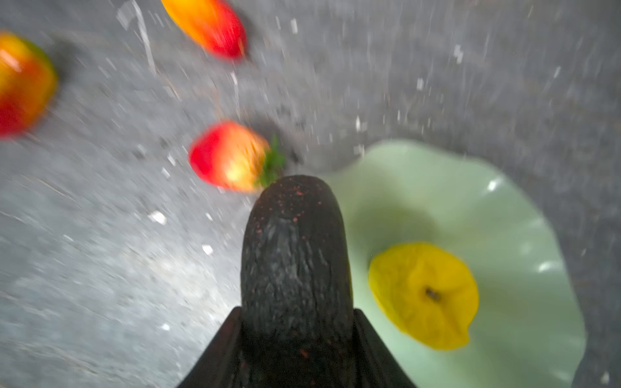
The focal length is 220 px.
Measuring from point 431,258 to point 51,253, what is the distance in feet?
1.00

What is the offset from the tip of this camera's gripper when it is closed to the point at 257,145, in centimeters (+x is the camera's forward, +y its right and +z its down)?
(6.5, -3.4, -8.4)

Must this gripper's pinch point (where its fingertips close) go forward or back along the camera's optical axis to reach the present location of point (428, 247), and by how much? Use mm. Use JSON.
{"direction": "forward", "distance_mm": 53}

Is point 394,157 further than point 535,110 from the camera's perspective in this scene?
No

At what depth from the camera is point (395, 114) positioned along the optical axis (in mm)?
211

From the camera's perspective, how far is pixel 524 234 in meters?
0.16

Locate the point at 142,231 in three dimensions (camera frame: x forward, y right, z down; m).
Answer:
(0.191, -0.142, 0.031)

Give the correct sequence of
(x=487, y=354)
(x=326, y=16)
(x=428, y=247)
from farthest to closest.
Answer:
(x=326, y=16), (x=487, y=354), (x=428, y=247)

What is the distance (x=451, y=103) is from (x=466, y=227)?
117mm

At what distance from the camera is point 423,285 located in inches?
5.63

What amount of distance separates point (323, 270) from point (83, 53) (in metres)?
0.28

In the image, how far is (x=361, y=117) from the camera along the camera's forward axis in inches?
8.20

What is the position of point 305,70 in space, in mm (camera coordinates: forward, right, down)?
(207, 1, -110)

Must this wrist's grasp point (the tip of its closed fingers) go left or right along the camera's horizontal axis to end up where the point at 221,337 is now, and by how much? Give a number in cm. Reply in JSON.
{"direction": "left", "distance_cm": 2.4}

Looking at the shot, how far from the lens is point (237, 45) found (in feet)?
0.61

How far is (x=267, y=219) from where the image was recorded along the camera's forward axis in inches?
2.93

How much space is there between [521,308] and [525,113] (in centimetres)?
17.7

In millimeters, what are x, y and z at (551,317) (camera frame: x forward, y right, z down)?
(153, 175, 81)

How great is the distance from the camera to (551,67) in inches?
8.80

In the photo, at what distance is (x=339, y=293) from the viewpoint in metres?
0.07

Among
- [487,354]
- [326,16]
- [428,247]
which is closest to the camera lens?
[428,247]

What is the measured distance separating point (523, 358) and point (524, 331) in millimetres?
18

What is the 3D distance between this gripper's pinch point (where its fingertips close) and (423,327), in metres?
0.10

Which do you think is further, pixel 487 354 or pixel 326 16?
pixel 326 16

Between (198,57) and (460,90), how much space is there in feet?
0.83

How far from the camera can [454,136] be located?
0.21m
